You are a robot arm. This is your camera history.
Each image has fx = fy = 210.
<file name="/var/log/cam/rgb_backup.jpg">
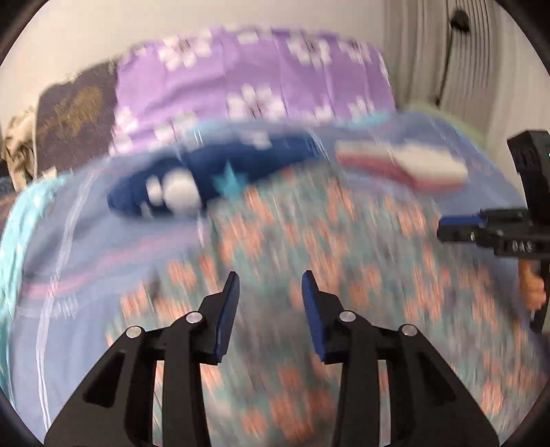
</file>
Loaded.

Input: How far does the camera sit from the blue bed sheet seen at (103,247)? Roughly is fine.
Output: 25 cm
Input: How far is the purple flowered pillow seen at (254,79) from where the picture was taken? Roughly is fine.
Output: 74 cm
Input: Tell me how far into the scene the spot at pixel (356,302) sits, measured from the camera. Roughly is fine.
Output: 18 cm
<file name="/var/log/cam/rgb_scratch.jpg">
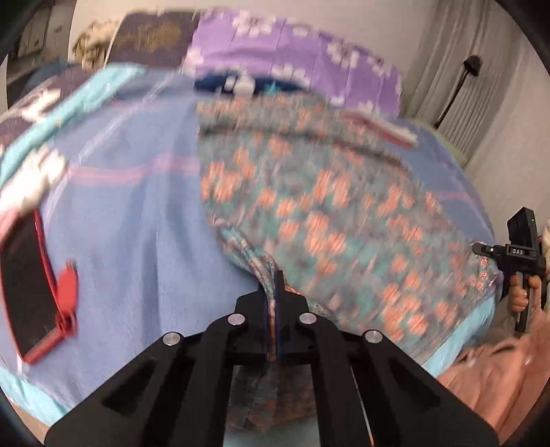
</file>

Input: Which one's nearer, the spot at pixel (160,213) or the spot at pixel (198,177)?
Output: the spot at pixel (160,213)
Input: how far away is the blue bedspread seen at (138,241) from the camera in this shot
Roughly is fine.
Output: 15 cm
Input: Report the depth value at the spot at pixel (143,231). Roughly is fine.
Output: 16 cm
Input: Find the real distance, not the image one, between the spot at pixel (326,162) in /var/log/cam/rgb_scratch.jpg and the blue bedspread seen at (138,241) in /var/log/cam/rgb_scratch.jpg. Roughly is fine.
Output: 26 cm
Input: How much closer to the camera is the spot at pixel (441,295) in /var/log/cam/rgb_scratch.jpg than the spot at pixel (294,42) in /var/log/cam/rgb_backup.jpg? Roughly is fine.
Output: 57 cm
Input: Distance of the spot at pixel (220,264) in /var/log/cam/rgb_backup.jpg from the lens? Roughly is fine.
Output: 21 cm
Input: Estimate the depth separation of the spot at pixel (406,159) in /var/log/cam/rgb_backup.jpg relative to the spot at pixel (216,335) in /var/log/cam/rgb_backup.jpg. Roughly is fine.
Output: 25 cm
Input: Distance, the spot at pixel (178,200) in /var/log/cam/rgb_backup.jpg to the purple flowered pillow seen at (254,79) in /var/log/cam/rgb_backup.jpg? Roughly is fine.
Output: 73 cm
